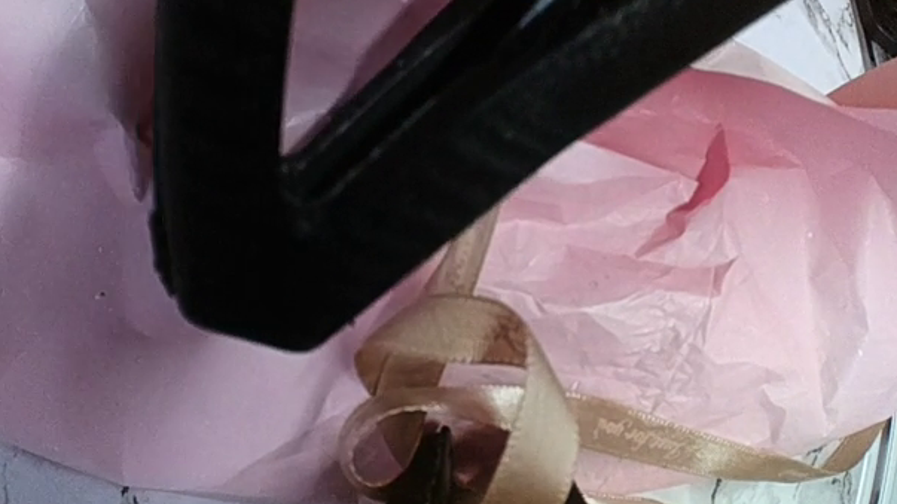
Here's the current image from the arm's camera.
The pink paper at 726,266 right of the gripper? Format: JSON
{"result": true}

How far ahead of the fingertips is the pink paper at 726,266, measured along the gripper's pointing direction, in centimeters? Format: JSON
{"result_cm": 2.1}

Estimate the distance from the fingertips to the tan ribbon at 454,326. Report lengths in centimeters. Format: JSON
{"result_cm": 3.6}

